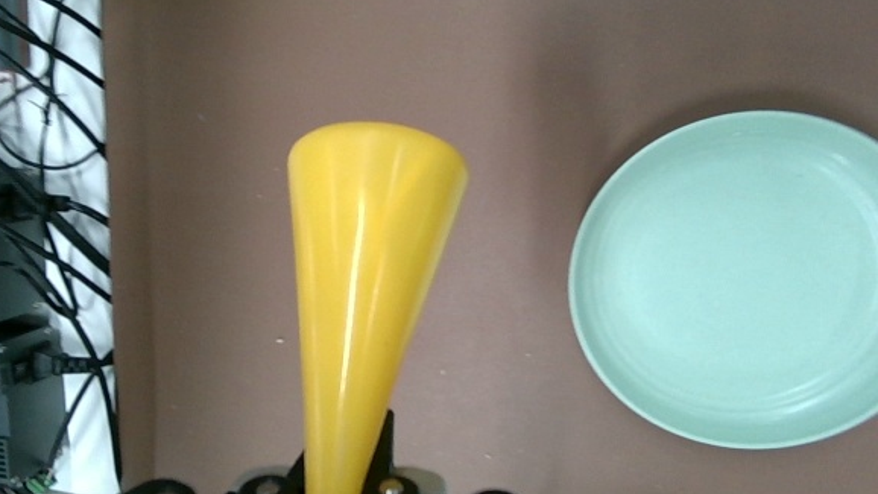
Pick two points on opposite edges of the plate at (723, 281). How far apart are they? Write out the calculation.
Actual size ≈ 19.7 cm
Edges: (723, 116), (723, 446)
Apparent size = 446 - 116 = 330 px
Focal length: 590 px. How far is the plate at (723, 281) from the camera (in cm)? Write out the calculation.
Depth = focal length × actual size / apparent size = 590 × 19.7 / 330 = 35.2 cm
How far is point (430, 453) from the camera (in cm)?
43.1
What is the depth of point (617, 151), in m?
0.37
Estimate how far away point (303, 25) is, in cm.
40.9
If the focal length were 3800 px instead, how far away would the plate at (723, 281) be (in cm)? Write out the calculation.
Depth = focal length × actual size / apparent size = 3800 × 19.7 / 330 = 226.8 cm
